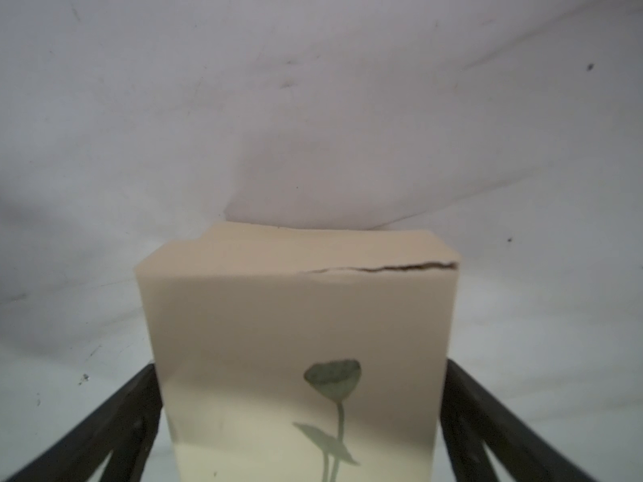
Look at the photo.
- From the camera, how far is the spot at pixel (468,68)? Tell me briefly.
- Looking through the camera, the spot at pixel (468,68) is about 0.114 m away.
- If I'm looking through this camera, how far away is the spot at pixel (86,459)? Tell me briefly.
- In this image, the depth of the spot at pixel (86,459) is roughly 0.059 m.
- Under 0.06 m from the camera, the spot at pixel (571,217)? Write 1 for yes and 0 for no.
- 0
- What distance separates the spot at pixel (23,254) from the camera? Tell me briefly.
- The spot at pixel (23,254) is at a depth of 0.124 m.
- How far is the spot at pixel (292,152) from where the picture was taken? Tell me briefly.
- The distance between the lens and the spot at pixel (292,152) is 0.119 m.
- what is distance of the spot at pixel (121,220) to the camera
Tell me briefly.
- The distance from the camera to the spot at pixel (121,220) is 0.122 m.
